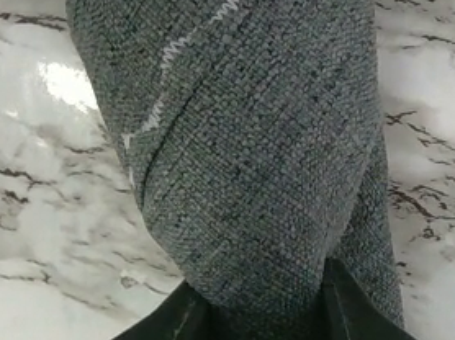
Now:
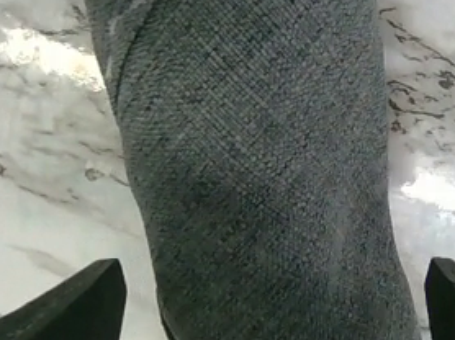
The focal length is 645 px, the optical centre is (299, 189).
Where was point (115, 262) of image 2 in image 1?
moved
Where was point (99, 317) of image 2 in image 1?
on the gripper
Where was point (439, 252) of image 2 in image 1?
out of view
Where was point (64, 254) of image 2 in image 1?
out of view
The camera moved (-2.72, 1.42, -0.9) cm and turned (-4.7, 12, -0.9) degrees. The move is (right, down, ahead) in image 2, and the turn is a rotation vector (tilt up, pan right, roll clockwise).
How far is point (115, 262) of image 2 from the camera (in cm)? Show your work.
In image 1: it moved, so can't triangulate
Estimated depth ≈ 14.4 cm
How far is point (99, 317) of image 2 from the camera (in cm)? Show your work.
In image 1: it moves with the camera, so can't triangulate
Estimated depth ≈ 12.9 cm
